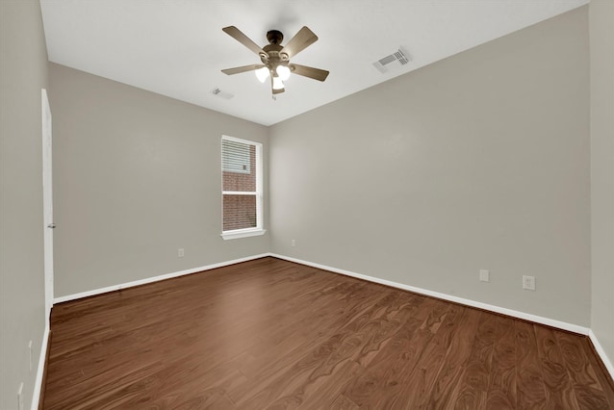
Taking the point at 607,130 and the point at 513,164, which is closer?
the point at 607,130

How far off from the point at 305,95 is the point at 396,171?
1.74 m

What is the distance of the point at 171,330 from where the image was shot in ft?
7.01

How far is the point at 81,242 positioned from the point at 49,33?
214 centimetres

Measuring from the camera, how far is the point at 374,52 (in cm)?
254

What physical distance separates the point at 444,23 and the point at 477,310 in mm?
2793

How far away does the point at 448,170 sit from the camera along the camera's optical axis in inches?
106

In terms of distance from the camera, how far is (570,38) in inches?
79.9

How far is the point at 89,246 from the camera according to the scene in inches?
113

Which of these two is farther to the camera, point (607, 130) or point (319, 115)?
point (319, 115)

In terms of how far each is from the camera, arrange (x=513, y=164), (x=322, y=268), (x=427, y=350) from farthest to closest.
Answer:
(x=322, y=268) > (x=513, y=164) > (x=427, y=350)

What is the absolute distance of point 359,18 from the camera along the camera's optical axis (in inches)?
82.0

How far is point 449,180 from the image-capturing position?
2.68m

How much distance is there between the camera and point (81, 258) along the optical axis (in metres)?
2.82

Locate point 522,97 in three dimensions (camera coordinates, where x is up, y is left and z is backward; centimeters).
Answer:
(101, -202, -224)

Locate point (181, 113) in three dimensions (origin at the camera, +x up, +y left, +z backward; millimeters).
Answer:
(1409, 1926, -3657)

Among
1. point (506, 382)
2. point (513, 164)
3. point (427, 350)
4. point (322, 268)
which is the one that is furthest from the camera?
point (322, 268)

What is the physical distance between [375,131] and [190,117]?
2.85 meters

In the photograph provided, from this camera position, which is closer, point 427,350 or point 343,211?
point 427,350

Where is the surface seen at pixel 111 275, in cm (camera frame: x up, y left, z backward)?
(-90, 249, -303)

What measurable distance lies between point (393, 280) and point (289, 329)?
1.65 m

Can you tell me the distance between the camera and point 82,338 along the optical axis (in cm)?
201

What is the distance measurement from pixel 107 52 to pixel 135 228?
2070 mm
